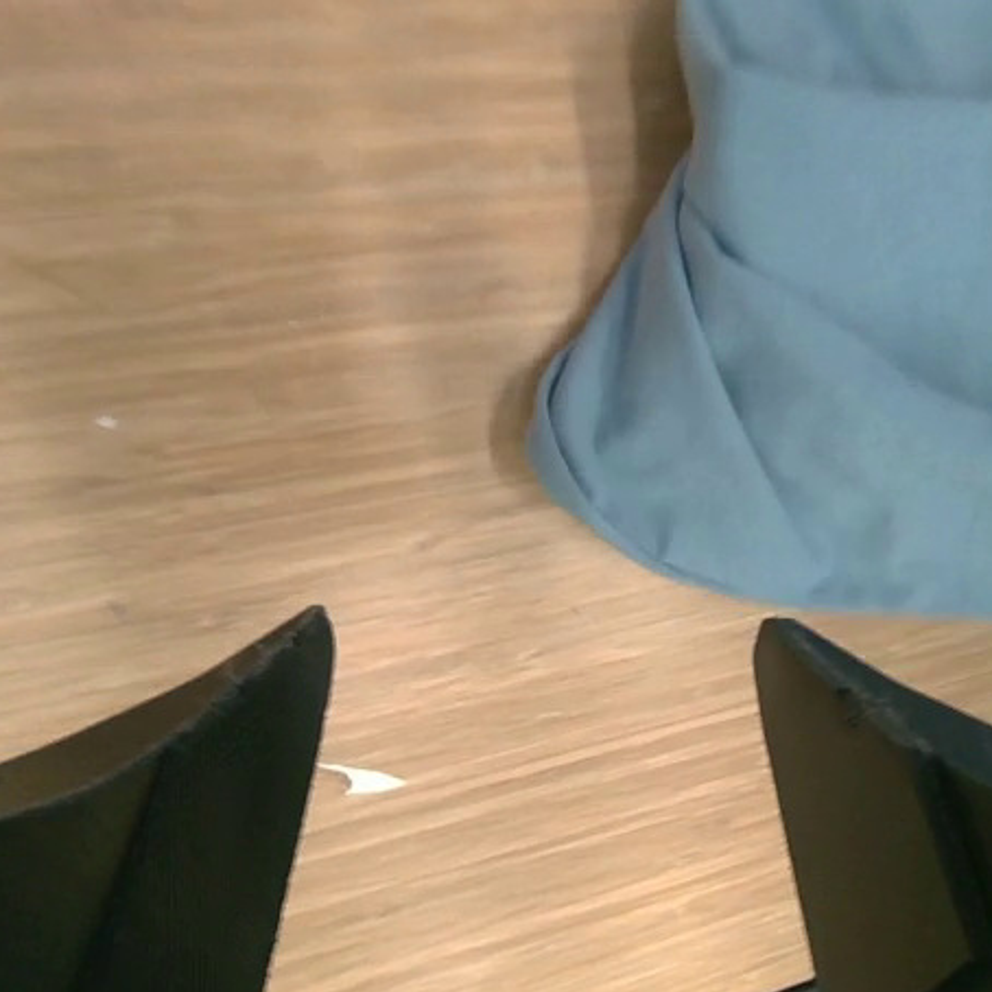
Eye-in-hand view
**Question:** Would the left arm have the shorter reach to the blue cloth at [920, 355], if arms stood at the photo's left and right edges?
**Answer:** No

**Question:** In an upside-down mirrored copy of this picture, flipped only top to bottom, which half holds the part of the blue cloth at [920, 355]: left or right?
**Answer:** Right

